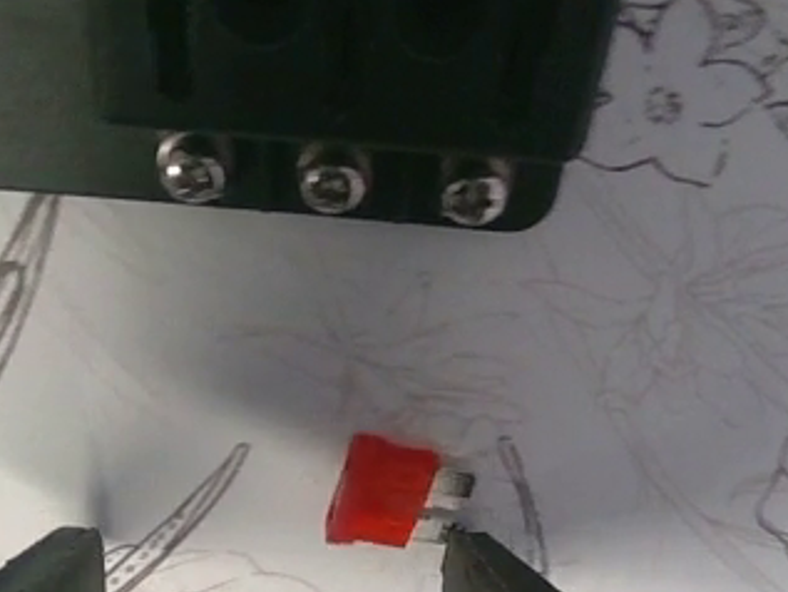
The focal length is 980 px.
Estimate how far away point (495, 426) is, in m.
0.136
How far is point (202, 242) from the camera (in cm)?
12.2
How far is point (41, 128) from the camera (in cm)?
10.8
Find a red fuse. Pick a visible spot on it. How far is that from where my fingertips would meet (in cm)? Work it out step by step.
Where the fingertips would meet: pixel (244, 554), depth ≈ 14.9 cm
Red fuse: pixel (398, 493), depth ≈ 14.0 cm
Ahead = object depth - fingertip depth = 14.0 - 14.9 = -0.9 cm
Right of the fingertips ≈ 2.2 cm
Down from the fingertips ≈ -1.0 cm
Distance = sqrt(ahead^2 + right^2 + down^2) = sqrt((-0.9)^2 + 2.2^2 + (-1.0)^2) = 2.6 cm
